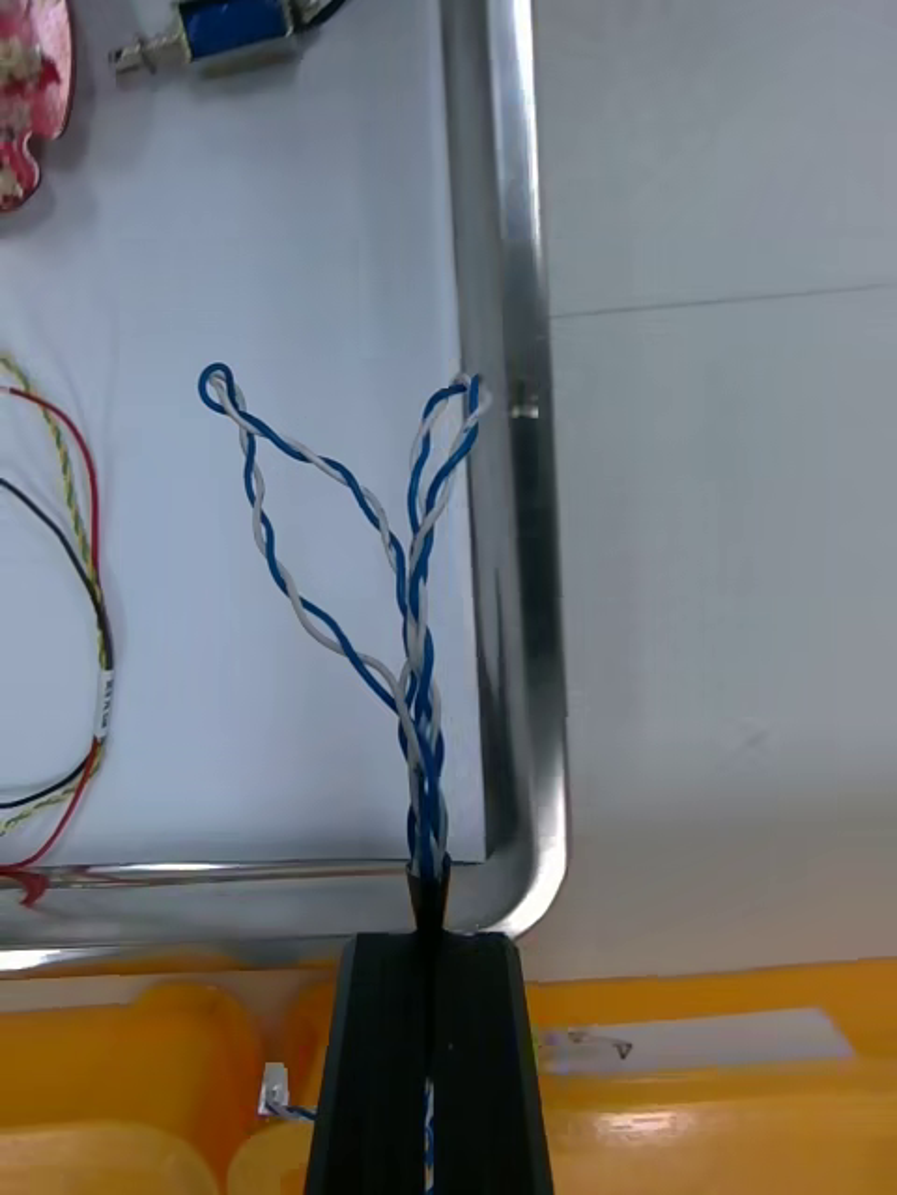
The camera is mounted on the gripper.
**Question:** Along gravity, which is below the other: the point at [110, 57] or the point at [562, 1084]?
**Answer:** The point at [110, 57]

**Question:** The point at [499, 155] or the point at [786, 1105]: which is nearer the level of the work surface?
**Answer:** The point at [499, 155]

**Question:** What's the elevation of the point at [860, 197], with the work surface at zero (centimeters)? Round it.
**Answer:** 0 centimeters

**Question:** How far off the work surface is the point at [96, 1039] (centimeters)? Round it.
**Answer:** 2 centimeters

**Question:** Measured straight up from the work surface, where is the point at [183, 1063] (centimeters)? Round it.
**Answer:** 3 centimeters

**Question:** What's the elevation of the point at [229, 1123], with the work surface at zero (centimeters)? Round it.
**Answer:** 5 centimeters

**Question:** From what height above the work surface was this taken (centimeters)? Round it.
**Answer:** 23 centimeters

